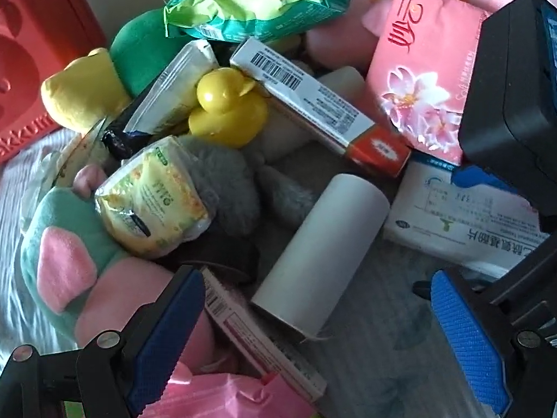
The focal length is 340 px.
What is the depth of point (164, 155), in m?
0.171
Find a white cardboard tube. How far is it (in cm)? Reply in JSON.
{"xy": [320, 252], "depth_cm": 19.1}
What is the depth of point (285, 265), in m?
0.187
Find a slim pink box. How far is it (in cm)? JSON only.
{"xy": [265, 345], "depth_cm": 16.6}
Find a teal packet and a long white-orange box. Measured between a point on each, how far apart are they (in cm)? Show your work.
Teal packet: at (259, 1), depth ≈ 21.1 cm
Long white-orange box: at (320, 110), depth ≈ 21.5 cm
Difference in the image plane ≈ 9.1 cm
Depth difference = 21.5 − 21.1 = 0.4 cm
Straight-line distance = √(difference in the image plane² + depth difference²) = √(9.1² + 0.4²) = 9.1 cm
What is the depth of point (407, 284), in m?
0.211
